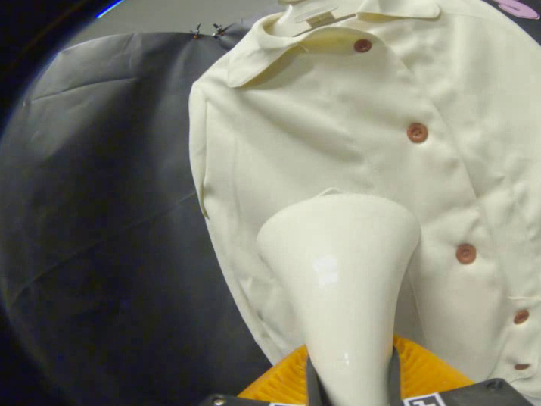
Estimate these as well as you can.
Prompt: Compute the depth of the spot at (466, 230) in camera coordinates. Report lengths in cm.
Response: 11

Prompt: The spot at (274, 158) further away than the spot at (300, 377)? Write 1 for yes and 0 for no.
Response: 1

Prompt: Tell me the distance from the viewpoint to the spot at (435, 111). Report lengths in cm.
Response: 12

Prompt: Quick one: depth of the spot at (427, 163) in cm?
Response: 12

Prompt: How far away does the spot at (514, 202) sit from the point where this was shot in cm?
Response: 9

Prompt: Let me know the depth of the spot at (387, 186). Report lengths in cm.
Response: 14

